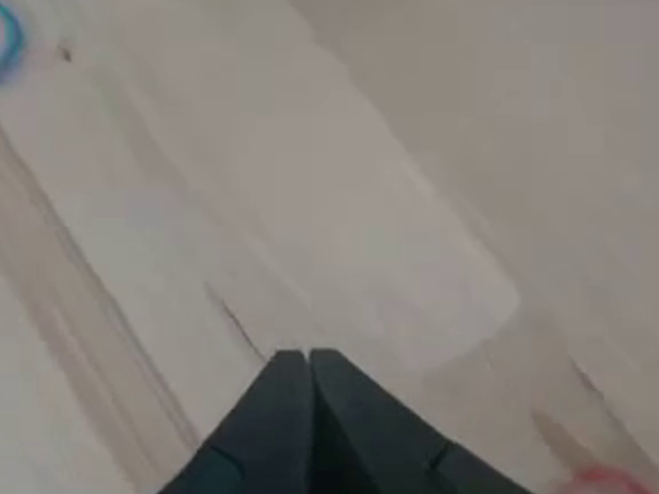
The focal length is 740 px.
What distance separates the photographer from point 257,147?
21.7 cm

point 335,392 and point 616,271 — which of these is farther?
point 616,271

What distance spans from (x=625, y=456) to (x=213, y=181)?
131mm

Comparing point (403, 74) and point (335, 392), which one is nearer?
point (335, 392)

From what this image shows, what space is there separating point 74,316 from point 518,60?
0.479 ft

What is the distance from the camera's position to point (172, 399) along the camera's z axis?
0.205 meters

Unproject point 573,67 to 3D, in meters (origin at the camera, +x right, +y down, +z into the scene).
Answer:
(0.066, -0.049, 0.217)

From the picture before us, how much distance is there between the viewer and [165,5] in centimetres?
22.7

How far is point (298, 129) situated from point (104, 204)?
0.061 meters

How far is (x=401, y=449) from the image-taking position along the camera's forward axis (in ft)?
0.245

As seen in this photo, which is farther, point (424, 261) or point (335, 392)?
point (424, 261)

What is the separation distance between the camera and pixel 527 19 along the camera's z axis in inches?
8.67

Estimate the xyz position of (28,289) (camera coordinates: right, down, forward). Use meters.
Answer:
(-0.089, 0.012, 0.213)

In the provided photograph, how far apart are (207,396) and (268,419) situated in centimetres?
13.0

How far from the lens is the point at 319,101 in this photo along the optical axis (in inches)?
8.62

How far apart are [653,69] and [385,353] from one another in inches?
4.18

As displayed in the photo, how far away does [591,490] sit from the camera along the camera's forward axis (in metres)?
0.195

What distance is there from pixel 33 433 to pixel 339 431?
6.07 inches

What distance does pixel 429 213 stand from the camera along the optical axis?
211mm

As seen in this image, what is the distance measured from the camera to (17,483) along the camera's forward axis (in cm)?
20.2

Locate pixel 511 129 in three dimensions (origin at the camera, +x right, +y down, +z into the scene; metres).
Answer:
(0.049, -0.032, 0.215)
